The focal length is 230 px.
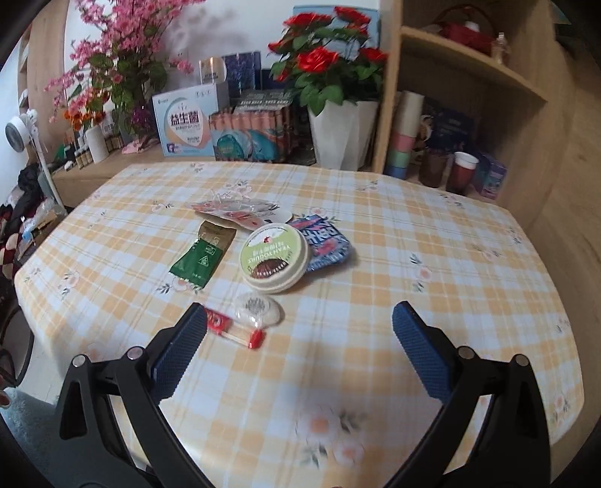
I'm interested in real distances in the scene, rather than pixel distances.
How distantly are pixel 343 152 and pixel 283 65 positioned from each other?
0.248 m

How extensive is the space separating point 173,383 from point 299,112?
694 millimetres

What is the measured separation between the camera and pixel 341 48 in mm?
442

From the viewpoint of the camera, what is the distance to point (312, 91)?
15.02 inches

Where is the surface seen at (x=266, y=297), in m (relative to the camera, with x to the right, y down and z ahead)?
(-0.037, 0.062, 0.244)

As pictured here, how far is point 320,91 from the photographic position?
0.380 m

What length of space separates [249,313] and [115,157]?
3.696 ft

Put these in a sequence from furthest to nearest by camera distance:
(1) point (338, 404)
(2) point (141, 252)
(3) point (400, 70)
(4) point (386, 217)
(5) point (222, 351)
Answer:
(3) point (400, 70) → (4) point (386, 217) → (2) point (141, 252) → (5) point (222, 351) → (1) point (338, 404)

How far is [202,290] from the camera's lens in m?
0.260

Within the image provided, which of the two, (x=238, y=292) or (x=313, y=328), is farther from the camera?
(x=238, y=292)

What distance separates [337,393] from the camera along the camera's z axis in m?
0.177

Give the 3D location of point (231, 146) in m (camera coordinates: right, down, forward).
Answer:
(-0.182, -0.245, 0.551)

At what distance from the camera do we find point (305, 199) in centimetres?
41.4

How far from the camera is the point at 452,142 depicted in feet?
2.010

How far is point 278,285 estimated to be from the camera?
0.810 feet

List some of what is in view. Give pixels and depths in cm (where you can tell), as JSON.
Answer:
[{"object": "blue wrapper", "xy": [325, 241], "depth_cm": 29.4}, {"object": "checked tablecloth", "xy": [432, 240], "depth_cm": 33.9}, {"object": "red tube", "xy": [234, 328], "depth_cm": 22.0}, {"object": "round green-lidded tub", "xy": [275, 257], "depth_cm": 25.6}, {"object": "clear wrapper", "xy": [240, 210]}, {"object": "green sachet", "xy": [200, 255], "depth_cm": 28.4}]

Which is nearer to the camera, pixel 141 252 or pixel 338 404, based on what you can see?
pixel 338 404

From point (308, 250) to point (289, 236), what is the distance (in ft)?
0.090
